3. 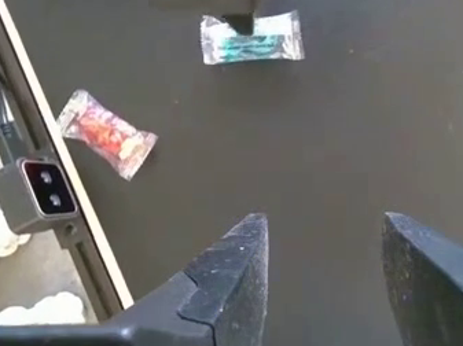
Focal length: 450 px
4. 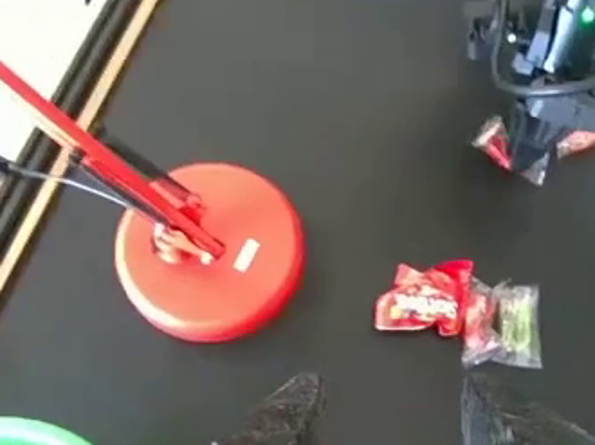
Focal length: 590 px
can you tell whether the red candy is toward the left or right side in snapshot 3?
left
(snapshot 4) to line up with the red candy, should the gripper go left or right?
right
